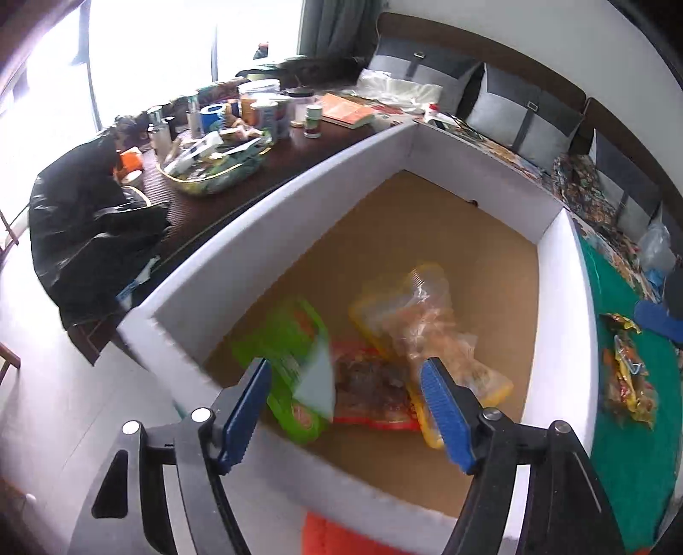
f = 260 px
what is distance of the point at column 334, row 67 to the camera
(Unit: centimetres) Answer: 110.8 centimetres
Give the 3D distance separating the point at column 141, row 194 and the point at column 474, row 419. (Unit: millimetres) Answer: 550 millimetres
